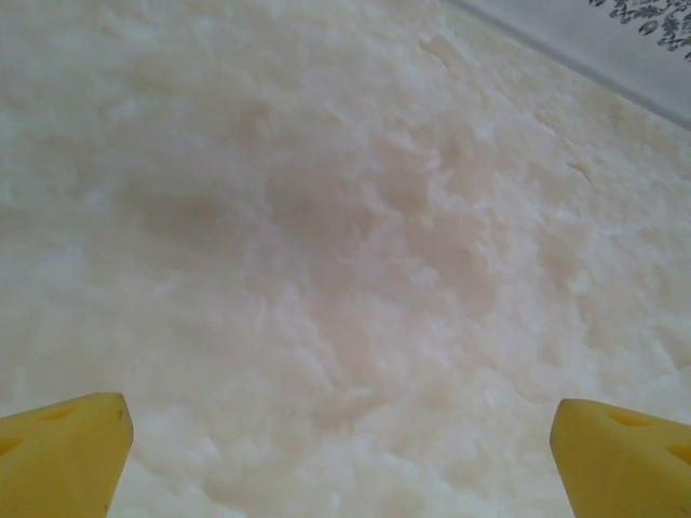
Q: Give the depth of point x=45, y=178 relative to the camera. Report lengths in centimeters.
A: 21.7
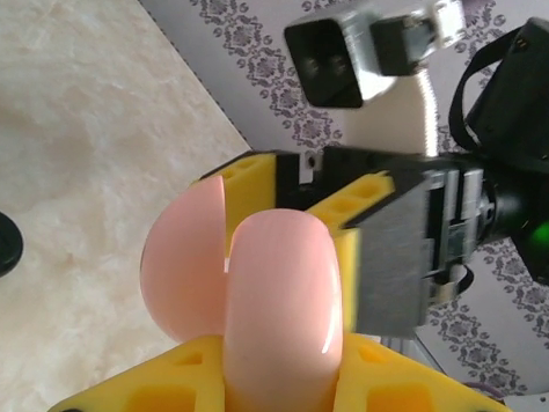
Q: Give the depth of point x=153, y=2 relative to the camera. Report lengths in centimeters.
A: 71.0
